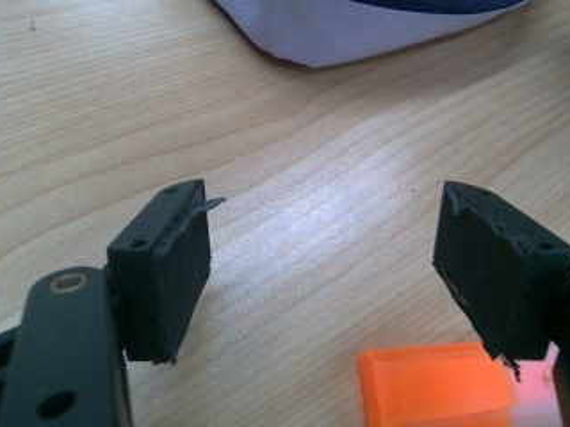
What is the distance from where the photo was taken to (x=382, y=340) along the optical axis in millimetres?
124

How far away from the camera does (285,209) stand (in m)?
0.142

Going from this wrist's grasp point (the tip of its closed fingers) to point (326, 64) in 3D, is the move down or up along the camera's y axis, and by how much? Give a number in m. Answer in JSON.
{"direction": "up", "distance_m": 0.062}

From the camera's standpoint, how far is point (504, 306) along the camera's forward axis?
7.5 cm

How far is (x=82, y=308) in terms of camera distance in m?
0.066

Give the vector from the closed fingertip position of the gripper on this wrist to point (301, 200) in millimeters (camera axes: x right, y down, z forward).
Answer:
(-2, 0, 37)

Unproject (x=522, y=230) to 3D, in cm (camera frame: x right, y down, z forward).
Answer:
(4.7, 0.3, 7.5)

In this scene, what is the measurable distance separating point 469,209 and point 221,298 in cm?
7.7

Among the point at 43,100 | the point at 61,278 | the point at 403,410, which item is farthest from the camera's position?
the point at 43,100

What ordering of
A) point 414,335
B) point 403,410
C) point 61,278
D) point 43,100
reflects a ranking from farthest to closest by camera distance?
point 43,100 → point 414,335 → point 403,410 → point 61,278

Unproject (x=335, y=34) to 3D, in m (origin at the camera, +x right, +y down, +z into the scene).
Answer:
(0.021, -0.073, 0.156)

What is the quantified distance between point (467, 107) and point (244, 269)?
0.448 ft

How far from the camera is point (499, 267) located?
0.076 m

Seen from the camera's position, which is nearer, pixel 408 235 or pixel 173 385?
pixel 173 385

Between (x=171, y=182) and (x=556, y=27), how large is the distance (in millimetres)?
255

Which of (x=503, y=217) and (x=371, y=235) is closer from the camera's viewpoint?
(x=503, y=217)

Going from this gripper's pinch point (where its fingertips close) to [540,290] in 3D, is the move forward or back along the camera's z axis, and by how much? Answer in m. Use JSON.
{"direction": "back", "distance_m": 0.038}

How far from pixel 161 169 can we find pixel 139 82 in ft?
0.143

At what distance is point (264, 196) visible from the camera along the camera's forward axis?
0.143 m

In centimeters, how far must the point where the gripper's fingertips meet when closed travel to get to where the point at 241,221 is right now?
3.8

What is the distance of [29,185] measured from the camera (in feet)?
0.427

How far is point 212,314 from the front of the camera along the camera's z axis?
120 mm

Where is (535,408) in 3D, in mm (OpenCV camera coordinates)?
(73, 57, 109)

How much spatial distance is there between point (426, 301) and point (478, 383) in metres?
0.032

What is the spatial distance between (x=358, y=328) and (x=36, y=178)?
4.65 inches

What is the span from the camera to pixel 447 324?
0.130m

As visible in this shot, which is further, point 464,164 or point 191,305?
point 464,164
